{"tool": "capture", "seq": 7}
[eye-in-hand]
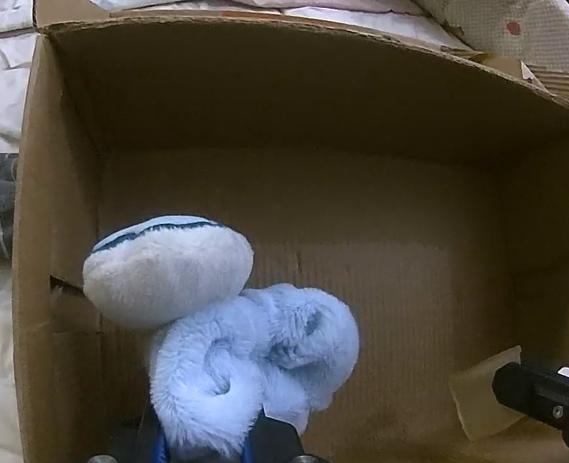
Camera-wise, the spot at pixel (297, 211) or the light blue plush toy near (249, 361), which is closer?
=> light blue plush toy near (249, 361)
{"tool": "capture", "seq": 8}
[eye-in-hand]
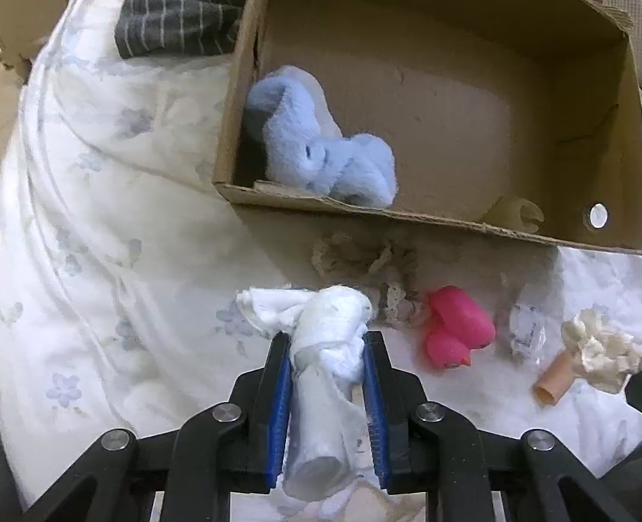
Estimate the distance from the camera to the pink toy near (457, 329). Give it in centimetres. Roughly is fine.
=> 21
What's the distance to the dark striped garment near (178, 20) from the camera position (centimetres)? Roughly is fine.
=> 24
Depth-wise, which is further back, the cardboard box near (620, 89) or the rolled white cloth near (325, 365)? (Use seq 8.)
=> cardboard box
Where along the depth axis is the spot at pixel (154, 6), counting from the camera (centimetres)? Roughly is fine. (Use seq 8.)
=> 24
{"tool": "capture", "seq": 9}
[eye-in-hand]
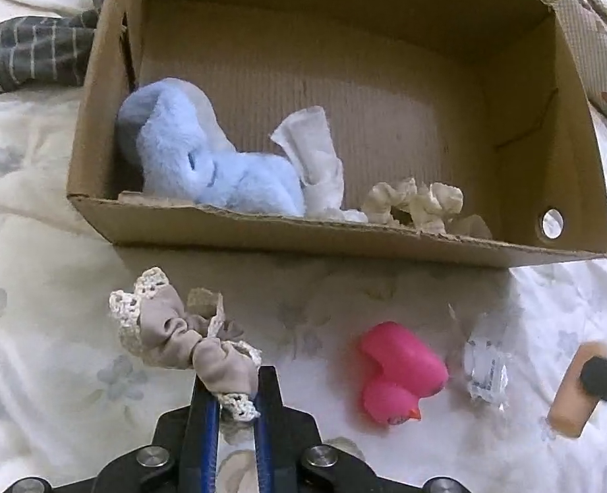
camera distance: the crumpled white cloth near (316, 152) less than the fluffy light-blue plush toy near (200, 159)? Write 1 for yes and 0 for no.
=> 0
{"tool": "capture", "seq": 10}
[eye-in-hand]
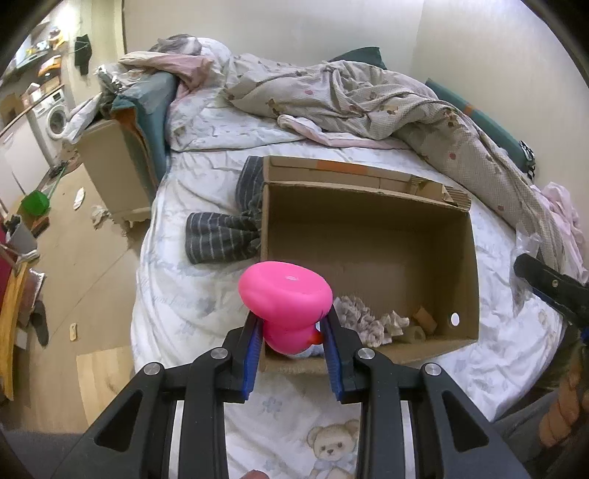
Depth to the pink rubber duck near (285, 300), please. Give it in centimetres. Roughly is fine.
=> 9
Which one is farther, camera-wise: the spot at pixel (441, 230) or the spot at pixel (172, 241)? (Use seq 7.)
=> spot at pixel (441, 230)
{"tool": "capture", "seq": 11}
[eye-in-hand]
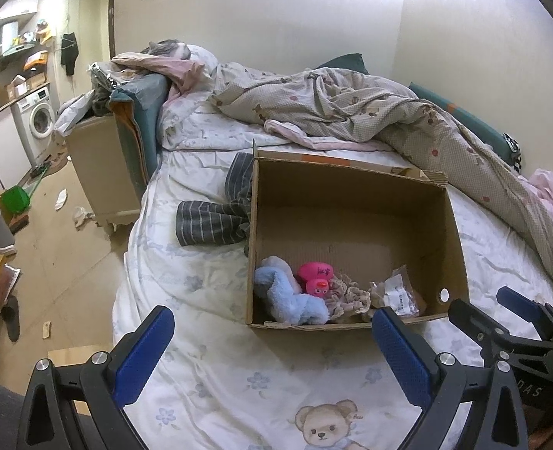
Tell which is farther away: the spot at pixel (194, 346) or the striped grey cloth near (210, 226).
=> striped grey cloth near (210, 226)
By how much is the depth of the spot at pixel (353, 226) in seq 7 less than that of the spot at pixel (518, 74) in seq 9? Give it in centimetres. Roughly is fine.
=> 4
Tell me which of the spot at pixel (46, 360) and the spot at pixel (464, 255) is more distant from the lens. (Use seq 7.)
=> spot at pixel (464, 255)
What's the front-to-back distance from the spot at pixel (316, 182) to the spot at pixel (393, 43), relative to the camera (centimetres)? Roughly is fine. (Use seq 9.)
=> 8
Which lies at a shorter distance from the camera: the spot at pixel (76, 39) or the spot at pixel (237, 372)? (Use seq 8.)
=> spot at pixel (237, 372)
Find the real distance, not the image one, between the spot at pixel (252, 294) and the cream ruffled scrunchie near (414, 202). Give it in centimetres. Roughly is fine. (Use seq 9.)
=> 11
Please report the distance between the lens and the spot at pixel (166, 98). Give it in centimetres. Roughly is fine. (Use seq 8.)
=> 24
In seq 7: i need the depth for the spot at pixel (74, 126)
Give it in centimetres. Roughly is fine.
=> 14
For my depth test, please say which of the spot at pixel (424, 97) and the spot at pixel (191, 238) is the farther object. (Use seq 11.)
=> spot at pixel (424, 97)
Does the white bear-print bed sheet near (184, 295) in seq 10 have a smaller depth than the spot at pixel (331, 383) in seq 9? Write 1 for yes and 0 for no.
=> 0
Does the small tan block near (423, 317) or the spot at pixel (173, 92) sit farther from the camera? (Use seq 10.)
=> spot at pixel (173, 92)
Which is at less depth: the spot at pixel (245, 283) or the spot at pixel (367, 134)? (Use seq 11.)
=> spot at pixel (245, 283)
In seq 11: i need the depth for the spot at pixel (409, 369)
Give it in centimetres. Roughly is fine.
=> 7
